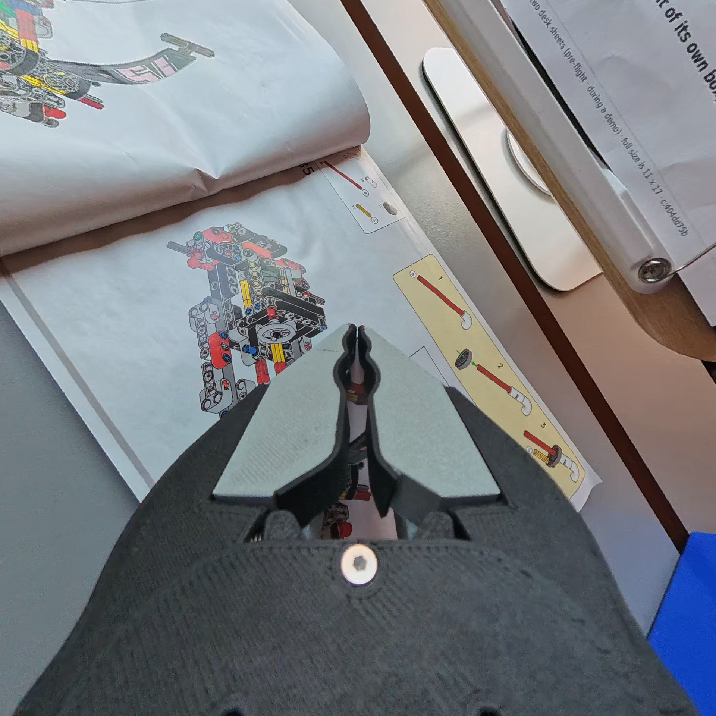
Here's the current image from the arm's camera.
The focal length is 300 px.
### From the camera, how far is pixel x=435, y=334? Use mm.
176

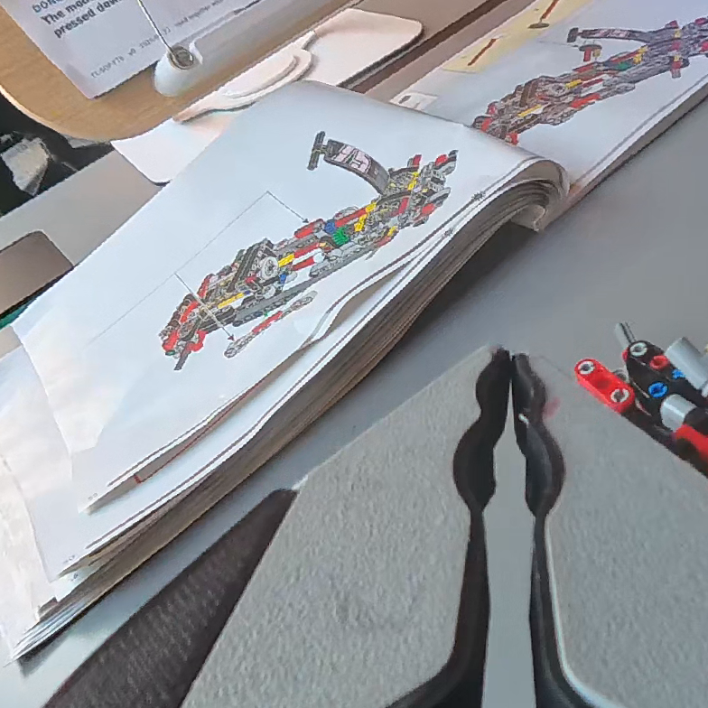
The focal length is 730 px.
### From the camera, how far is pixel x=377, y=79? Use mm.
530

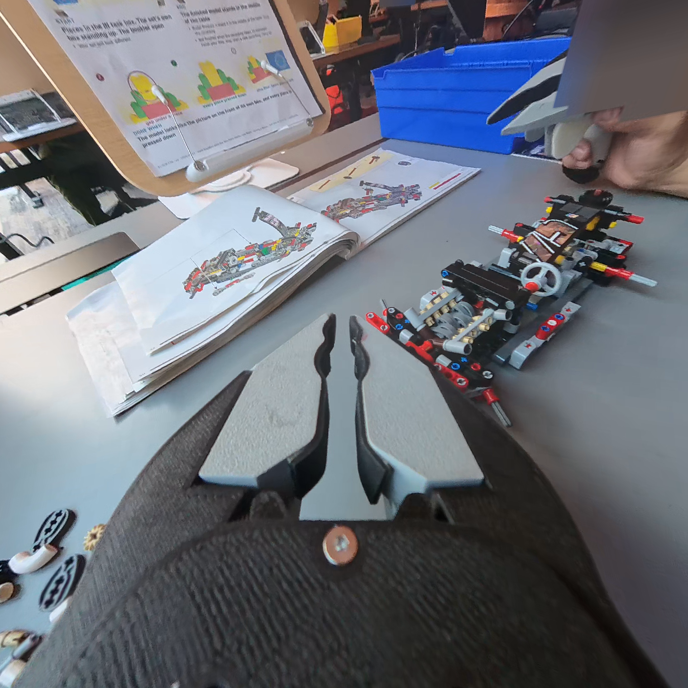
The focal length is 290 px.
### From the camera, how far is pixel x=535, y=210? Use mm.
330

